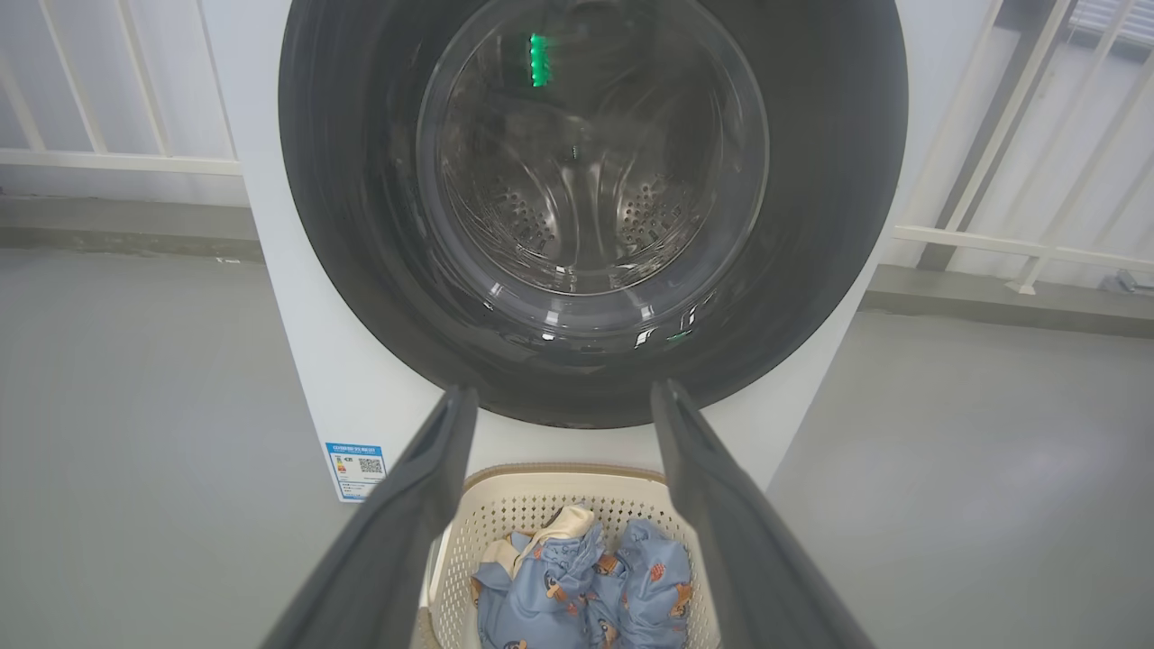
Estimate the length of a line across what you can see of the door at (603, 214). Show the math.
True span ≈ 46.2 cm
Edges: (297, 214), (885, 214)
Span in the image = 885 - 297 = 588 px
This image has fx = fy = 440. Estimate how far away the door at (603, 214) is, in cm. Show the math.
Distance from the camera = focal length * true span / span in the image = 440 * 46.2 / 588 = 34.6 cm
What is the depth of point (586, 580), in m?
0.458
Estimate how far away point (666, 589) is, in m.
0.429
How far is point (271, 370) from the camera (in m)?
0.792
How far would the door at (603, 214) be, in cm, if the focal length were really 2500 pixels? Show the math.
Distance from the camera = focal length * true span / span in the image = 2500 * 46.2 / 588 = 196.4 cm
